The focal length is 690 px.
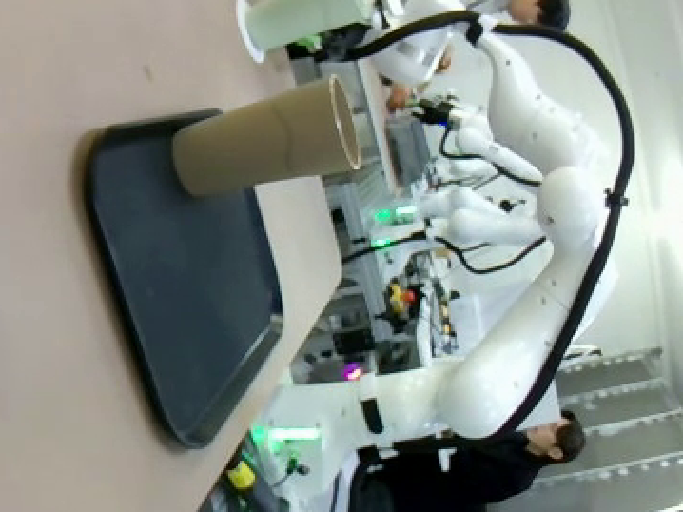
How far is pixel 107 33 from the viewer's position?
1.780 feet

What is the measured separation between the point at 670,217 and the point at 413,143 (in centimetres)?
260.1

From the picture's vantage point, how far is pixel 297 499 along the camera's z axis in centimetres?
108.3

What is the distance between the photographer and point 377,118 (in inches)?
93.25

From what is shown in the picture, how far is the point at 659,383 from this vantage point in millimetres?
4903

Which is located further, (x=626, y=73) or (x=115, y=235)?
(x=626, y=73)

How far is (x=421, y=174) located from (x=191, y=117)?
207.2 centimetres

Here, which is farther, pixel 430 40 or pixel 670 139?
pixel 670 139

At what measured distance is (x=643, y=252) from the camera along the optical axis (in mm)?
4925

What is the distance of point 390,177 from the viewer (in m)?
2.450

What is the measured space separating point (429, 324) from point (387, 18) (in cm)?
177.8

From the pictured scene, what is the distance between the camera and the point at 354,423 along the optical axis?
1.050 metres

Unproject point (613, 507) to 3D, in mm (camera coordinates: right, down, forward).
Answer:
(1705, 1496, 3866)

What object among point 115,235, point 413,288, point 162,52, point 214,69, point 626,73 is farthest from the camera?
point 626,73

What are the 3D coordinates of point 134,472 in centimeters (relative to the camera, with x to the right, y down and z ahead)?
(-14.3, 15.0, 45.1)

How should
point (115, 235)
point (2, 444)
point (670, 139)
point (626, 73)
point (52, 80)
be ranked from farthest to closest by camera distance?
point (626, 73)
point (670, 139)
point (115, 235)
point (52, 80)
point (2, 444)

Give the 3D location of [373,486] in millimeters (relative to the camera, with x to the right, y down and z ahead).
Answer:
(134, 871, 2549)

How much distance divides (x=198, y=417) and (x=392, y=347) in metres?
2.085

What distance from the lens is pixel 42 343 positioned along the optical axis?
0.387 metres

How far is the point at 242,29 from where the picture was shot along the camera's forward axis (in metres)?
0.923

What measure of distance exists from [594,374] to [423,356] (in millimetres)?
3307

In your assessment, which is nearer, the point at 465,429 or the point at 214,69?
the point at 214,69

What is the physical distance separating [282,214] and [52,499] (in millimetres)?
606
